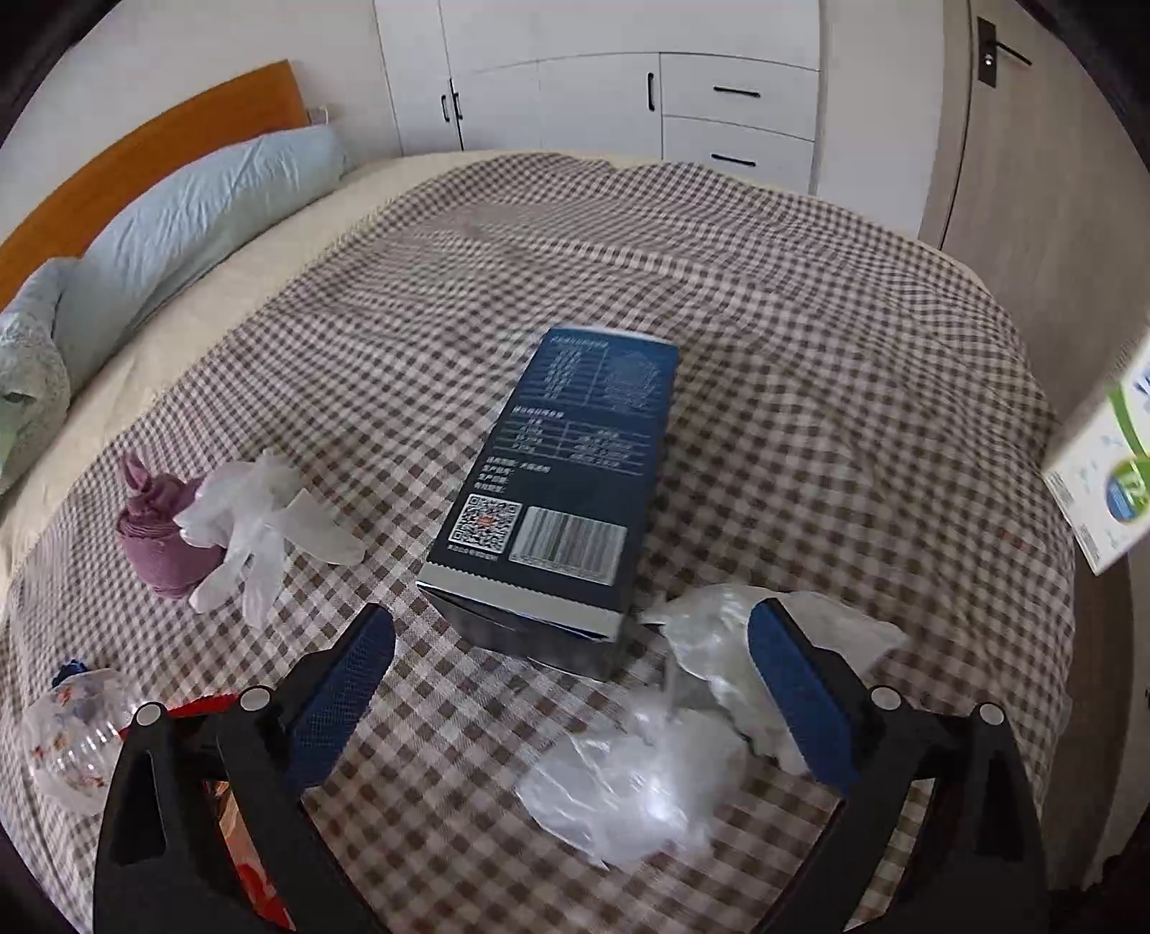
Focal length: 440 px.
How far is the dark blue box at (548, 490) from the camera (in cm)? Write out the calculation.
Real span ≈ 5.8 cm
Edges: (469, 472), (647, 513)
Span in the image = √((647 - 469)² + (513 - 472)²) = 183 px
Depth = focal length × real span / span in the image = 440 × 5.8 / 183 = 13.9 cm
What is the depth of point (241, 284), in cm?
50.7
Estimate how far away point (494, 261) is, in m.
0.36
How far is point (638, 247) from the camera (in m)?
0.36
